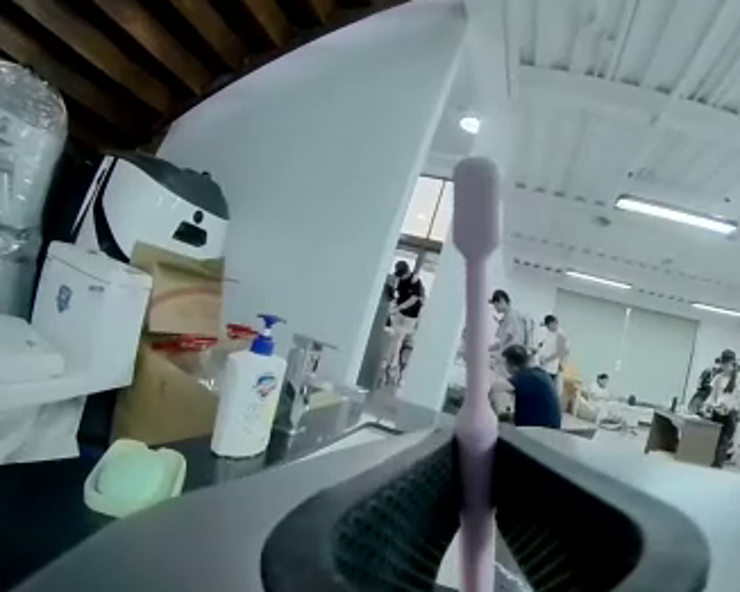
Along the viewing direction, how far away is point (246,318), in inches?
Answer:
Roughly 59.4 inches from the viewpoint.
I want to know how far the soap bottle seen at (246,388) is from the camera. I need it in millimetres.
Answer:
Roughly 485 millimetres from the viewpoint.
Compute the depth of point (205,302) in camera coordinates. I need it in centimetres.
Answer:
About 124.1 centimetres from the camera.
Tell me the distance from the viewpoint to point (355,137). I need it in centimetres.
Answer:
Looks like 150.1 centimetres.
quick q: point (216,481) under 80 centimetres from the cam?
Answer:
yes
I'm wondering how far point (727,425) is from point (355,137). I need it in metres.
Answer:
Close to 4.232 metres.
